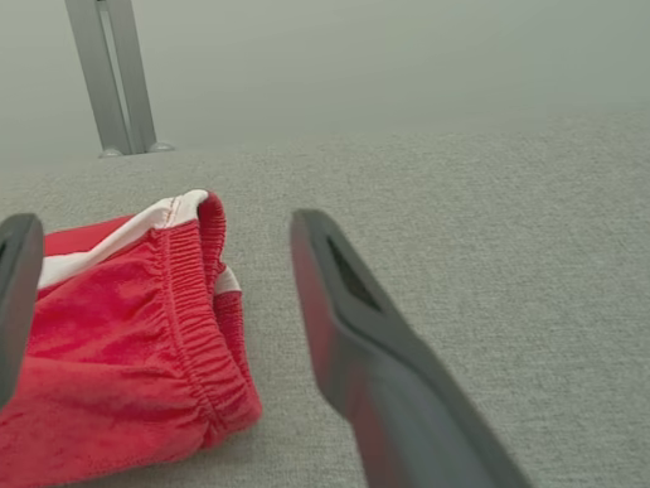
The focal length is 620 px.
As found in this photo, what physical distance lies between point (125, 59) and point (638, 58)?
0.599 metres

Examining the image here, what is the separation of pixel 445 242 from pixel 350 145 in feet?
0.452

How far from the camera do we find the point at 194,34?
2.373ft

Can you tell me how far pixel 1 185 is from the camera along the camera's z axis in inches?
17.49

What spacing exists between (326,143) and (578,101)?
46.9 cm

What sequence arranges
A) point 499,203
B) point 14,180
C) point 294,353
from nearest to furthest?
point 294,353, point 499,203, point 14,180

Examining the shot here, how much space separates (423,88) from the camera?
80.1 cm

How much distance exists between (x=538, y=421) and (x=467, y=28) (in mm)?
592

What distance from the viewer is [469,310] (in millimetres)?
320

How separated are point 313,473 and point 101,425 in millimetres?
82

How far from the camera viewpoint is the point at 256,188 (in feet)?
1.387

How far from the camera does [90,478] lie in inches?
8.76

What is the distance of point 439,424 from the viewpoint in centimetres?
7.8

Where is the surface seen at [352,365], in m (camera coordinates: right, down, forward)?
(0.003, 0.016, 0.088)

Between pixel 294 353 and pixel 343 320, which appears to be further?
pixel 294 353

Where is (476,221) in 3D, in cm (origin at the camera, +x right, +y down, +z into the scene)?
(8.0, -1.4, 38.1)

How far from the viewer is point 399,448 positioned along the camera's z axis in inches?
2.99

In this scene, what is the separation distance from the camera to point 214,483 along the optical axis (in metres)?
0.243

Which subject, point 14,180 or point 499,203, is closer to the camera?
point 499,203

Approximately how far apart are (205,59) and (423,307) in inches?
20.70

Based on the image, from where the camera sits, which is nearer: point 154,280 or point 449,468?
point 449,468

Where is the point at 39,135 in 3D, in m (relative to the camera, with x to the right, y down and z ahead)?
(-0.374, -0.142, 0.766)

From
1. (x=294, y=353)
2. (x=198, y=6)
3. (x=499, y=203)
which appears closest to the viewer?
(x=294, y=353)
